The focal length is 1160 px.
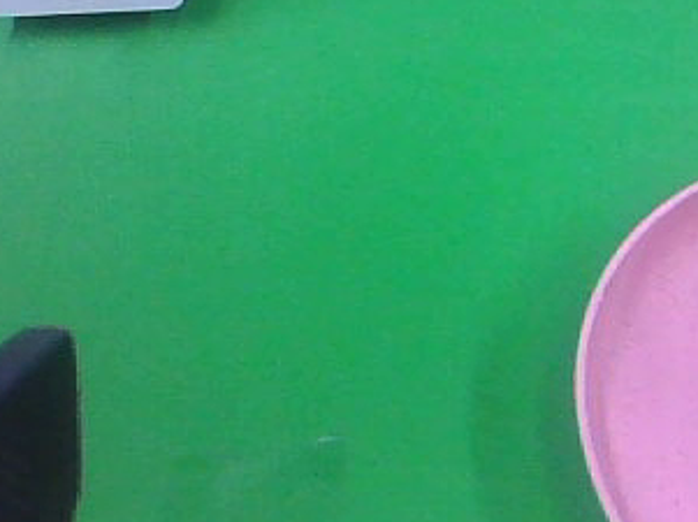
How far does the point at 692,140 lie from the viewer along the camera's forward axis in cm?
45.6

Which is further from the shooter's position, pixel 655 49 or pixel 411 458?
pixel 655 49

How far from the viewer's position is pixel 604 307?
1.276ft

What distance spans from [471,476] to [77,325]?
153 millimetres

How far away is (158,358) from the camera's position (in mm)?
421

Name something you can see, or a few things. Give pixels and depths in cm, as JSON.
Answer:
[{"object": "round pink plate", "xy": [685, 370], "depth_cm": 39.2}]

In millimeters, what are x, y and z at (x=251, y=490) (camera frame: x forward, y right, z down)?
(389, -31, 73)

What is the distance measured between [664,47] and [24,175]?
10.76 inches

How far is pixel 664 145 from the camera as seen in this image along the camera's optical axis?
0.46m

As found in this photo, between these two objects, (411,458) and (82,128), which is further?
(82,128)

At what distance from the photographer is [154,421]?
1.335 feet

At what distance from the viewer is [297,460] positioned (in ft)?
1.29

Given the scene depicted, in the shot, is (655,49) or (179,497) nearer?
(179,497)

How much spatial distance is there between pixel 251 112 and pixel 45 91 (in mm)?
92

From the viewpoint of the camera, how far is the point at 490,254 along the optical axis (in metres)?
0.43

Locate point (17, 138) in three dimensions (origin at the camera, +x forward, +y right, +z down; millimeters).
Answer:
(493, -138, -52)

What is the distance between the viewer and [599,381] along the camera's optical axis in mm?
384

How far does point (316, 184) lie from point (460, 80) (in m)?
0.08
